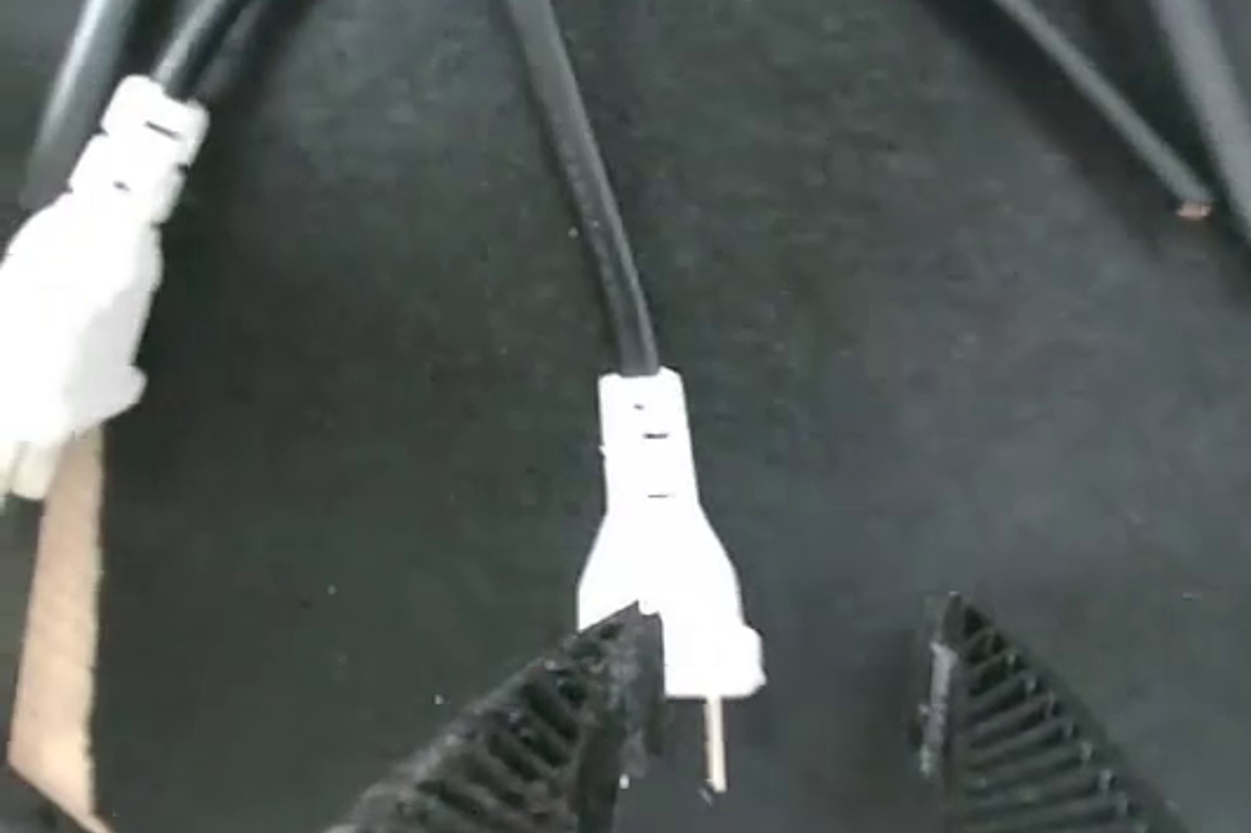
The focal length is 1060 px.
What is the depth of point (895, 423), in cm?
12.7
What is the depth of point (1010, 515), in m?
0.131
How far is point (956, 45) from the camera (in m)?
0.112
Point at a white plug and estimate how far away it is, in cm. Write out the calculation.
Location: (660, 561)
Edge pixels: (579, 607), (732, 561)
Apparent size = sqrt((732 - 579)**2 + (607 - 561)**2) = 160 px
Physical size ~ 2.1 cm
Distance from the camera = focal length * physical size / apparent size = 1060 * 2.1 / 160 = 13.9 cm
